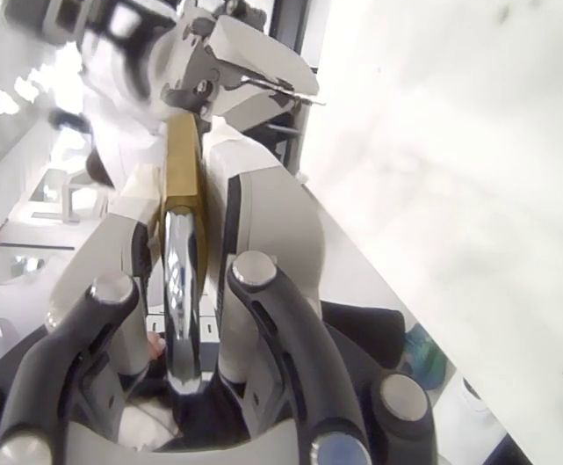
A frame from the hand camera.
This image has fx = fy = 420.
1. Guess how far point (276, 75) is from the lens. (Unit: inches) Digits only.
7.8
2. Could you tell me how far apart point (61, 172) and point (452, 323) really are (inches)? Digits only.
217.0
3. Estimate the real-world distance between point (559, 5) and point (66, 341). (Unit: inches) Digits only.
12.1
